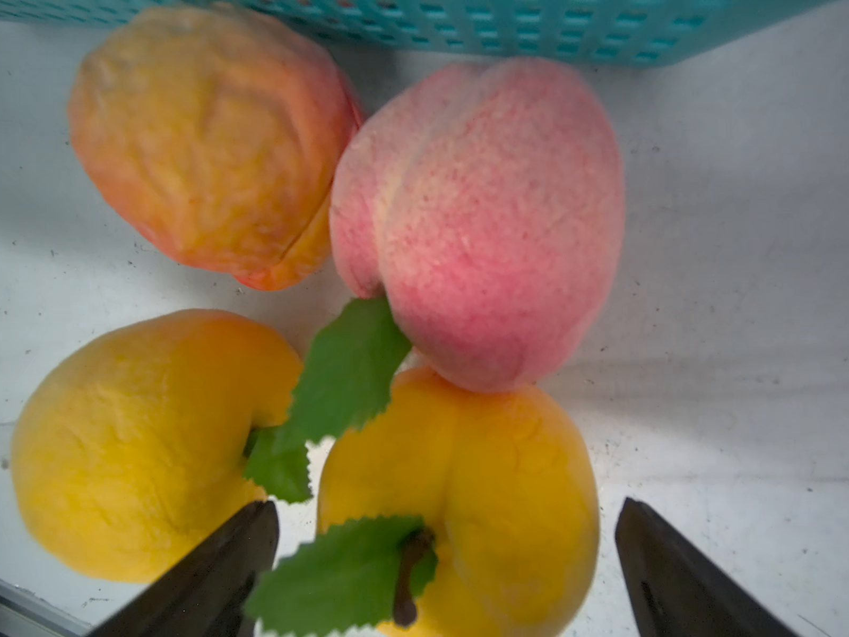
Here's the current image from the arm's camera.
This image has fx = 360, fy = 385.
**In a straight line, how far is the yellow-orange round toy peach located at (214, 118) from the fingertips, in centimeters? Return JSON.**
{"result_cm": 10.8}

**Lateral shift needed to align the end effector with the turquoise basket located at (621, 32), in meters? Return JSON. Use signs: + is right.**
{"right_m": 0.042}

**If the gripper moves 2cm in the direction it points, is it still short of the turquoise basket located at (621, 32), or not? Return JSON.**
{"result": true}

